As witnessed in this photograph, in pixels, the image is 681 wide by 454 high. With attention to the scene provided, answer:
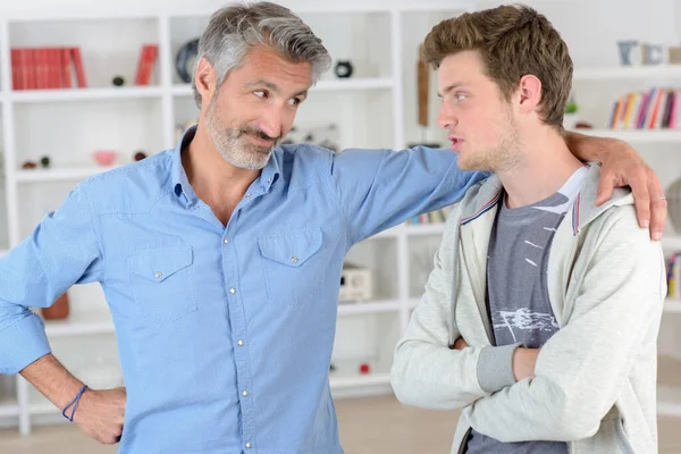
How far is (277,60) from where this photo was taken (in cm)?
215

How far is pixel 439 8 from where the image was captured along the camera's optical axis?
219 inches

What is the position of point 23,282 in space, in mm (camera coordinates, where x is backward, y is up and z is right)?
(-2234, -124, -715)

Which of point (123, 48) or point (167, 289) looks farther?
point (123, 48)

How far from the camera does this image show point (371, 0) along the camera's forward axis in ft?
18.0

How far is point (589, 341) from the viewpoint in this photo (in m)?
1.64

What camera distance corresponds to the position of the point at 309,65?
2.19m

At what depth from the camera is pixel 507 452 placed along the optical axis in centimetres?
181

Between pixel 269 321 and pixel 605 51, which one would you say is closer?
pixel 269 321

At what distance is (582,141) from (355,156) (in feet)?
1.88

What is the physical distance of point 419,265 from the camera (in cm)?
600

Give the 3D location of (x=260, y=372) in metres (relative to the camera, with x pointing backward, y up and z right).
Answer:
(-2.14, -0.31, -0.17)

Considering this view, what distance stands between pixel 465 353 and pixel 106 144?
13.8ft

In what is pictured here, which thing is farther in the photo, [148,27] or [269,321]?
[148,27]

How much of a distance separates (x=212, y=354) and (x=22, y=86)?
360cm

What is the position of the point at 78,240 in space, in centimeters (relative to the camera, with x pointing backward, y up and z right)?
(-221, -3, -58)

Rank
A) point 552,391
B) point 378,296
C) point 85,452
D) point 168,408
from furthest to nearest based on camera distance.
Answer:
point 378,296 → point 85,452 → point 168,408 → point 552,391

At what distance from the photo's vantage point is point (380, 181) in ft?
7.51

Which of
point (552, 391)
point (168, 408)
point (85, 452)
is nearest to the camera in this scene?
point (552, 391)

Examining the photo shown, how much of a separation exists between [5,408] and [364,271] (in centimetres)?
208

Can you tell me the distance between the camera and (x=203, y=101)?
2.31m

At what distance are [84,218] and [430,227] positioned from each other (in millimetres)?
3579

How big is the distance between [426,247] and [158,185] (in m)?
3.90
